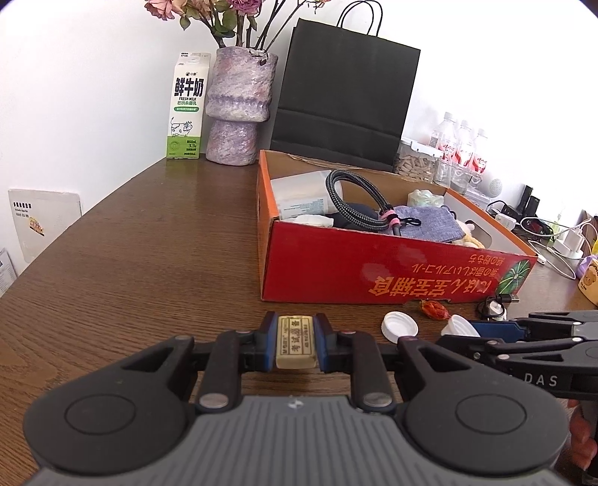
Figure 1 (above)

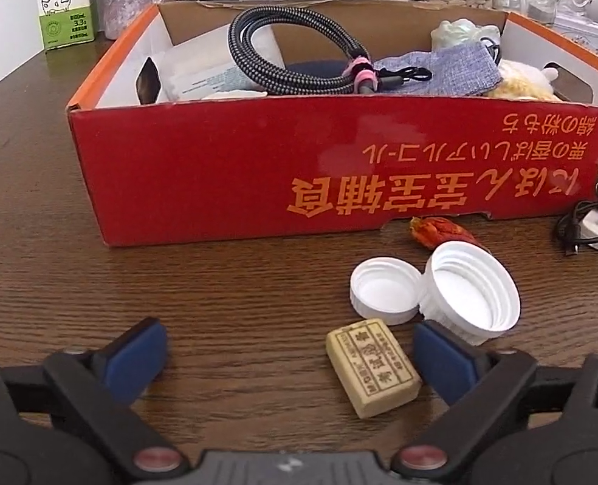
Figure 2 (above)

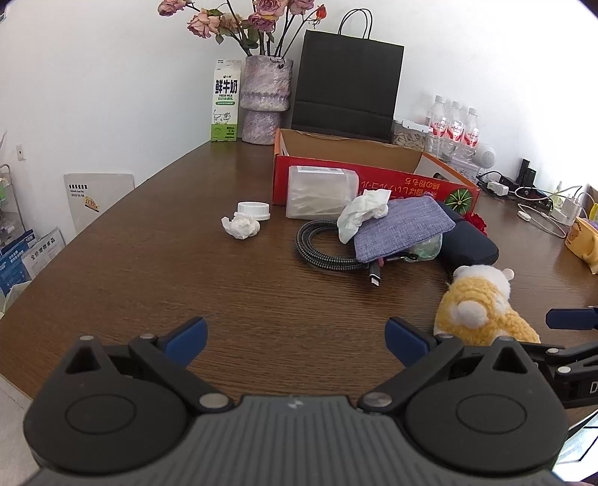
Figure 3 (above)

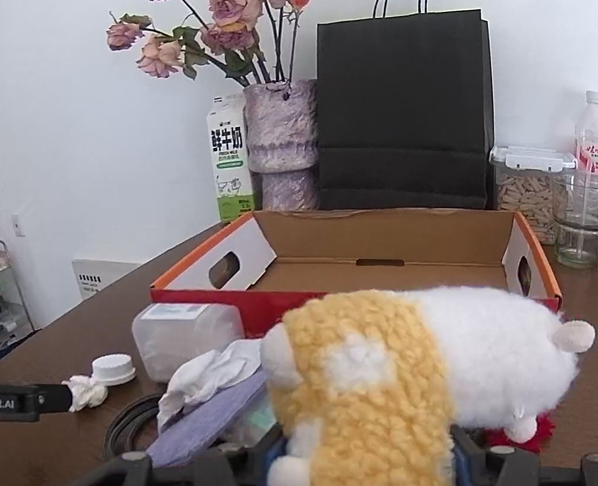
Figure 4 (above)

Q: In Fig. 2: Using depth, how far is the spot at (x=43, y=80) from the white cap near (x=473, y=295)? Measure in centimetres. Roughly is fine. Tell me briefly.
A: About 45 cm apart.
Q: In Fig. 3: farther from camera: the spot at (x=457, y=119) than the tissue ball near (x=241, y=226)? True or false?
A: True
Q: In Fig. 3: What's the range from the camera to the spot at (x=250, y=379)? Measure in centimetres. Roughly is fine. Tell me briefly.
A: Roughly 17 cm from the viewpoint.
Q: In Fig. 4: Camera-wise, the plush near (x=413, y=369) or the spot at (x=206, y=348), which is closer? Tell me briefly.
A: the plush near (x=413, y=369)
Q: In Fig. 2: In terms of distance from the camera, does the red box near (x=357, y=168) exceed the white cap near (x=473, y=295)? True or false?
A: True
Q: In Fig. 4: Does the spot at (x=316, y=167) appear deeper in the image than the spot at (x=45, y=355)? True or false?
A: True
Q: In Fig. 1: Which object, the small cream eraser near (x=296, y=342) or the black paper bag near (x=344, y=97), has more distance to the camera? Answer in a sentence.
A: The black paper bag is the farther one.
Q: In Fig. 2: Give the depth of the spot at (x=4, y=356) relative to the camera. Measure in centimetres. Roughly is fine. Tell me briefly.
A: 15 cm from the camera.
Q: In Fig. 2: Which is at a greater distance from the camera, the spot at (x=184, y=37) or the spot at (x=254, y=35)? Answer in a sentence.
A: The spot at (x=184, y=37) is further away.
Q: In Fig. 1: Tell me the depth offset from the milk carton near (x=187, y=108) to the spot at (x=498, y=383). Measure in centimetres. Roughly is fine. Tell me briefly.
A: Roughly -43 cm.
